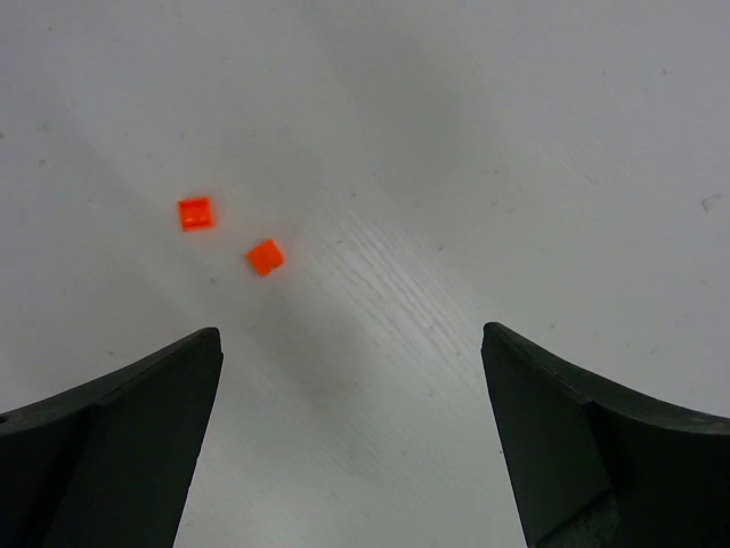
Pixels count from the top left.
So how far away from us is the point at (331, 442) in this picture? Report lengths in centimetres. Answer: 25.3
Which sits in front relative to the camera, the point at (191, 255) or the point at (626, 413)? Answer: point at (626, 413)
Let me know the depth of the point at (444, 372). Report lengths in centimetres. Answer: 26.6
